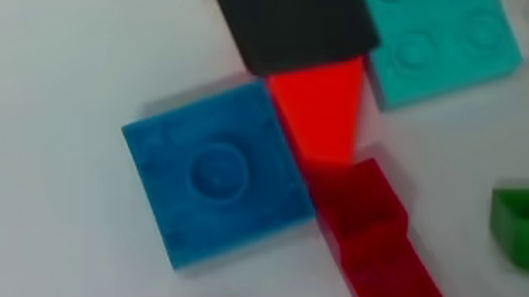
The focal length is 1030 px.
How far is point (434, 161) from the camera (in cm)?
22.3
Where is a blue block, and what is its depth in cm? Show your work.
Pixel: (215, 166)
Endpoints: (193, 104), (245, 243)
Apparent span = √((245 - 193)² + (243 - 104)²) = 148 px
Real span ≈ 3.1 cm
Depth = focal length × real span / apparent span = 1030 × 3.1 / 148 = 21.6 cm
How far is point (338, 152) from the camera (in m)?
0.217
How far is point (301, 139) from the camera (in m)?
0.217
